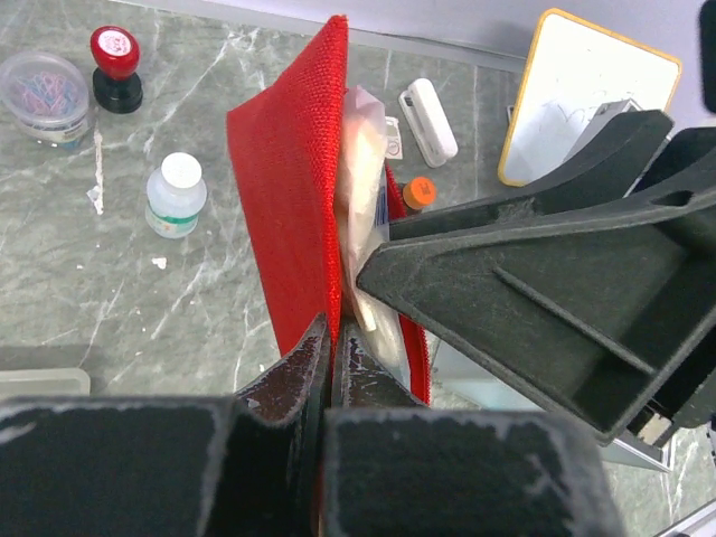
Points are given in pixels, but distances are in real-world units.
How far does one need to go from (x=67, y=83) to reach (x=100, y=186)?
0.281ft

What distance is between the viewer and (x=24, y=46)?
15.25 inches

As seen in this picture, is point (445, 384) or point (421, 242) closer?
point (421, 242)

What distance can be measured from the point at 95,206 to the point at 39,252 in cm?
5.8

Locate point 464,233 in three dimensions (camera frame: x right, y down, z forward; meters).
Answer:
(0.028, -0.010, 0.116)

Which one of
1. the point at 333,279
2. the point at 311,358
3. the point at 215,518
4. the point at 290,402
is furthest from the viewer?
the point at 333,279

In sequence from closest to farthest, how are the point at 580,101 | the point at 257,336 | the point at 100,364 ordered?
1. the point at 100,364
2. the point at 257,336
3. the point at 580,101

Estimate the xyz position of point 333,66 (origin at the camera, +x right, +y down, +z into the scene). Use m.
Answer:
(-0.006, -0.050, 0.106)

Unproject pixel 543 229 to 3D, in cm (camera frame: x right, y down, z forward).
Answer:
(4.8, -1.1, 11.2)

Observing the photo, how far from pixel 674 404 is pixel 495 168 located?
21.15 inches

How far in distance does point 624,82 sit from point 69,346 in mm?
738

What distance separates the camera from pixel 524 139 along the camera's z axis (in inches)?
22.26

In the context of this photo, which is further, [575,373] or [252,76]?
[252,76]

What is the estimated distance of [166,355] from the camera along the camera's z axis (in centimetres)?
38.5

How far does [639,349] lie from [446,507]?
0.113 metres

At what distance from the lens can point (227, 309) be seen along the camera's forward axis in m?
0.416

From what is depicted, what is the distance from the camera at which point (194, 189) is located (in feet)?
1.110

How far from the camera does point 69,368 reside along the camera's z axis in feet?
1.062

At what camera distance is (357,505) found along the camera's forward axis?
0.030 metres

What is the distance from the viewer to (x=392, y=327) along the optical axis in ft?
0.431

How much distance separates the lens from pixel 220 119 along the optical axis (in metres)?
0.454

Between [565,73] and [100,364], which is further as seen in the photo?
[565,73]

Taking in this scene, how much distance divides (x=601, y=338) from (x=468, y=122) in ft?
1.823
